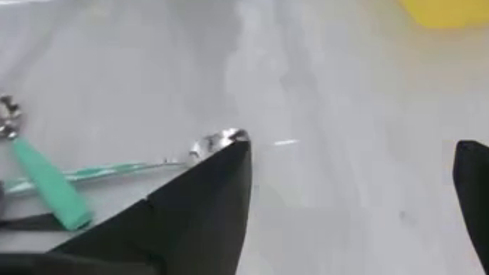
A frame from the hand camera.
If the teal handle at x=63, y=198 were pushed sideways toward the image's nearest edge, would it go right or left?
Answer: left
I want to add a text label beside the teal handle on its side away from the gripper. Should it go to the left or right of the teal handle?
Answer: left
